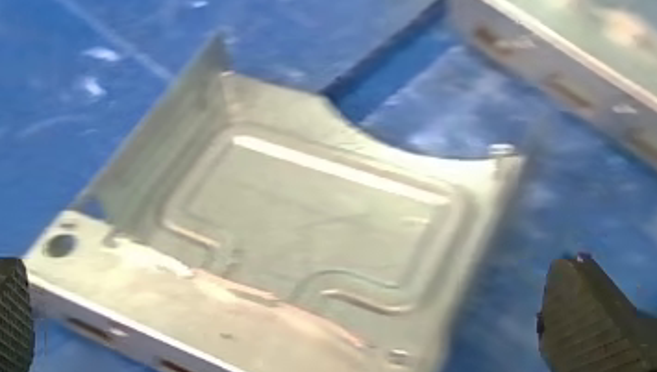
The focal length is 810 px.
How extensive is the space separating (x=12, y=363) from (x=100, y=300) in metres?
0.073

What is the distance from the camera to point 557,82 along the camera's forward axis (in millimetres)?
260

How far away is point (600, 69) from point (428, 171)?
0.056 meters

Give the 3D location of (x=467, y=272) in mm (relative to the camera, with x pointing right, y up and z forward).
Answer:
(36, -24, 220)

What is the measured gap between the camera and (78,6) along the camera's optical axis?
0.321 meters

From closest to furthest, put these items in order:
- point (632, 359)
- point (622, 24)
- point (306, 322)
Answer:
1. point (632, 359)
2. point (306, 322)
3. point (622, 24)

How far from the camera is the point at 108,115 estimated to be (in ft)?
0.911

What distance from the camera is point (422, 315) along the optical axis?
0.691ft

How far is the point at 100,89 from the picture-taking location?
28.6 cm

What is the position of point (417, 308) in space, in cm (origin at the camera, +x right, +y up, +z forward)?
(2.3, -3.2, 21.2)

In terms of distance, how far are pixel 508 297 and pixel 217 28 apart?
5.95 inches

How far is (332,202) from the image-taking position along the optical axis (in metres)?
0.241

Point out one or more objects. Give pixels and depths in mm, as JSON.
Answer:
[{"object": "accessories", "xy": [274, 287], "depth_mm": 222}]

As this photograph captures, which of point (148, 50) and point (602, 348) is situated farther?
point (148, 50)

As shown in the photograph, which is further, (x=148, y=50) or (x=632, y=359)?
(x=148, y=50)

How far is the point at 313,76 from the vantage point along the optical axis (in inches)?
11.13

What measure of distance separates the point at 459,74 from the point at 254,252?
99 mm

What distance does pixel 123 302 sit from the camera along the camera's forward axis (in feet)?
0.675
